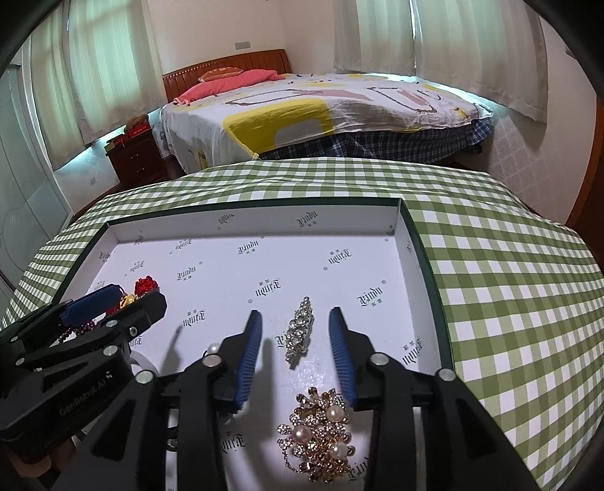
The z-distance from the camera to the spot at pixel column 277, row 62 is 1908 mm.
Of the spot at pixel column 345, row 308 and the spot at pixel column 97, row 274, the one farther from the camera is the spot at pixel column 97, row 274.
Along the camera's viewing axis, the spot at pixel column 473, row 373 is 99 mm out.
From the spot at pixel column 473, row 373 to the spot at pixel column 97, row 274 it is 373 mm.
